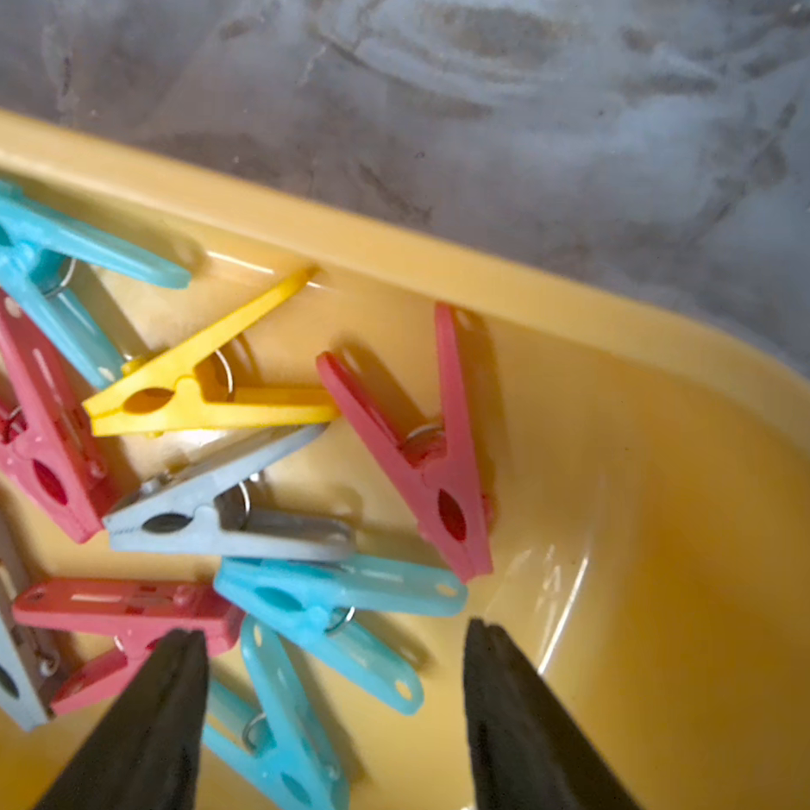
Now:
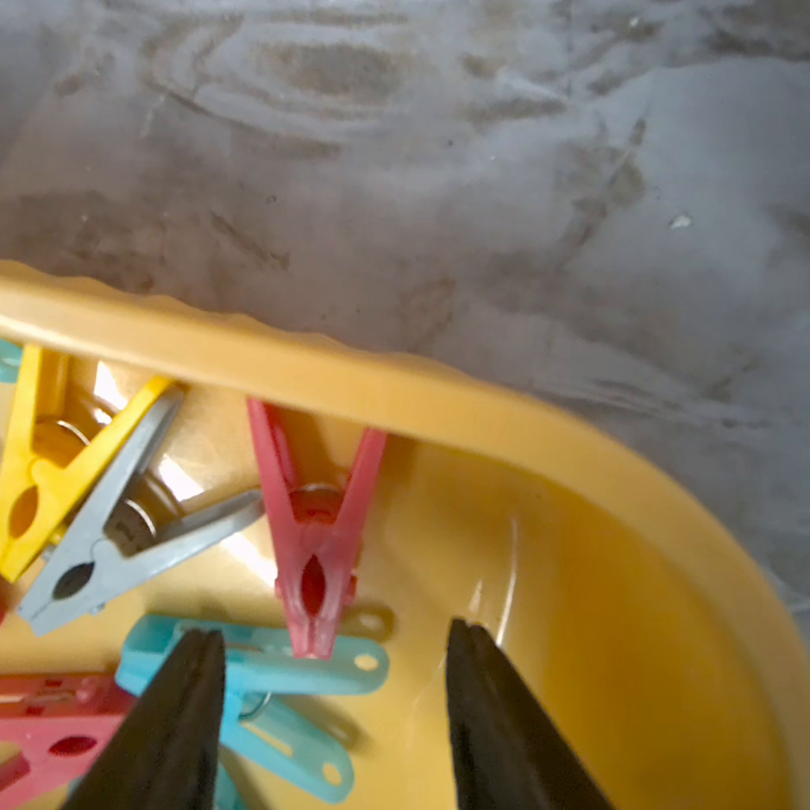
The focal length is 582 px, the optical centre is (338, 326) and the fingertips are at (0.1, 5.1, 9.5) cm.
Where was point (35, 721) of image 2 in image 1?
[136, 619]
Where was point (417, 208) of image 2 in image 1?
[561, 174]
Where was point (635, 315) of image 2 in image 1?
[760, 293]
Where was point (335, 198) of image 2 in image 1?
[482, 159]
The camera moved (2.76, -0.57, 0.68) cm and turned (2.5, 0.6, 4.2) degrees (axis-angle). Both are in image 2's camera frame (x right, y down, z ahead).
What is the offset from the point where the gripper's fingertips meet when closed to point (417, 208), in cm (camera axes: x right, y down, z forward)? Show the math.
In image 1: (561, 174)
Lens distortion: small
Without the rotation = (561, 174) rotated by (-2.5, -0.6, -4.2) degrees = (541, 186)
Shift in x = 541 - 417 = 124 px
Pixels from centre = 541 - 338 = 203 px
Depth = (focal length * move right - pixels from centre * move ahead) / shift = (582 * 2.76 - 203 * 0.68) / 124 = (1606.32 - 138.04) / 124 = 1468.28 / 124 = 11.8 cm
Right of the camera = (x - centre x) * depth / focal length = (417 - 338) * 11.8 / 582 = 1.6 cm
Down from the camera = (y - centre y) * depth / focal length = (208 - 326) * 11.8 / 582 = -2.4 cm
From the fingertips = (right, down, depth) - fingertips = (1.6, -2.4, 11.8) - (0.1, 5.1, 9.5) = (1.5, -7.5, 2.3) cm
If I closed now, would that point be between the fingertips? no
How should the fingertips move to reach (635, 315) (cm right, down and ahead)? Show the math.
In image 1: (760, 293)
Lens distortion: small
Without the rotation = (760, 293) rotated by (-2.5, -0.6, -4.2) degrees = (747, 288)
Shift in x = 747 - 635 = 112 px
Pixels from centre = 747 - 338 = 409 px
Depth = (focal length * move right - pixels from centre * move ahead) / shift = (582 * 2.76 - 409 * 0.68) / 112 = (1606.32 - 278.12) / 112 = 1328.2 / 112 = 11.9 cm
Right of the camera = (x - centre x) * depth / focal length = (635 - 338) * 11.9 / 582 = 6.1 cm
Down from the camera = (y - centre y) * depth / focal length = (315 - 326) * 11.9 / 582 = -0.2 cm
From the fingertips = (right, down, depth) - fingertips = (6.1, -0.2, 11.9) - (0.1, 5.1, 9.5) = (6.0, -5.3, 2.4) cm
If I closed now, would that point be between the fingertips? no
